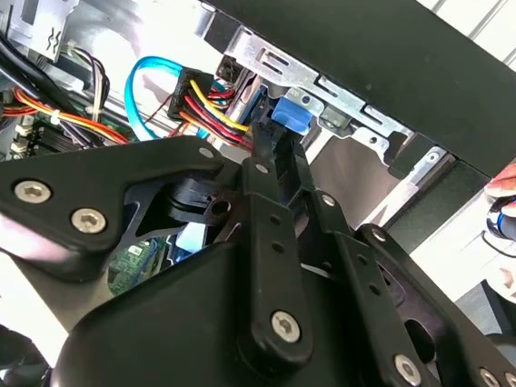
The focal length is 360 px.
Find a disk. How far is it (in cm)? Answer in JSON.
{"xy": [291, 114], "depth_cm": 15.3}
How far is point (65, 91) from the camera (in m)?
0.311
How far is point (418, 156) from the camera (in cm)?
15.1
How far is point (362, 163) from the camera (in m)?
0.240
